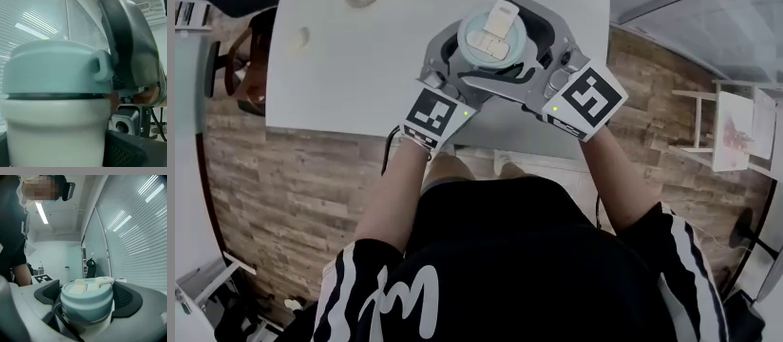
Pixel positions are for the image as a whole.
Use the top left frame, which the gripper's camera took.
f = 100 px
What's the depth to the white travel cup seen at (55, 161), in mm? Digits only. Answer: 42
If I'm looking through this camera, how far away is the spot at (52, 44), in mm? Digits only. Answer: 44
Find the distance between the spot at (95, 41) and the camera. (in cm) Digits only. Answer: 173.6
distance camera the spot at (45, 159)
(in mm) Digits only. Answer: 40
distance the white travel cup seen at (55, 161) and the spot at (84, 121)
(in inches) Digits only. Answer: 1.1
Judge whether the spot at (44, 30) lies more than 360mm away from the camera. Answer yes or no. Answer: Yes
